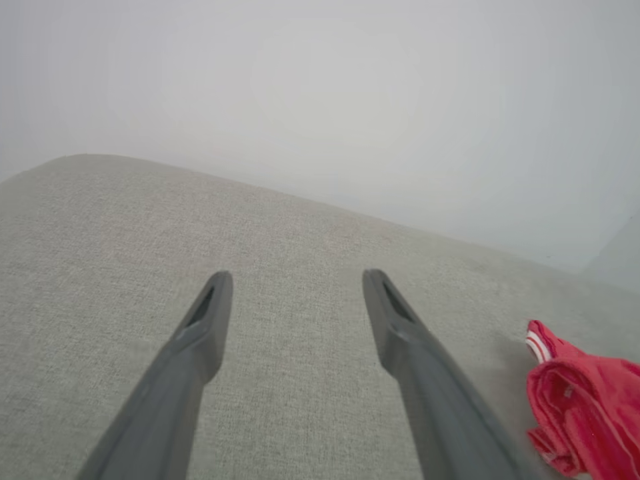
Estimate how far from the lens the spot at pixel x=421, y=133 is. Use cm. Just the number.
58
Estimate how far from the lens the spot at pixel x=117, y=307 is. Use cm. Just the number.
22
Estimate how far from the lens the spot at pixel x=462, y=127 is. Use cm. Just the number.
58
Estimate how far from the lens the spot at pixel x=234, y=461 is. Use cm. Just the number.
17
Estimate how far from the lens the spot at pixel x=635, y=269 is. Use cm. Just the number.
80
